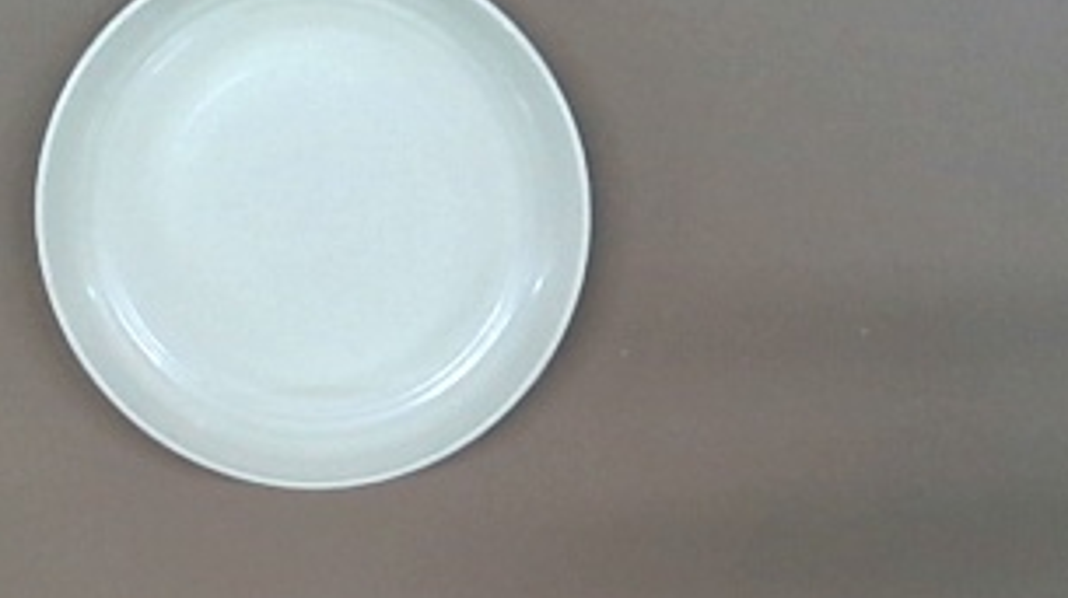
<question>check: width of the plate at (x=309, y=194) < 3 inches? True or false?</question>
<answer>False</answer>
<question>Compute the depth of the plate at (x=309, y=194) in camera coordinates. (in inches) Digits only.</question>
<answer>19.8</answer>
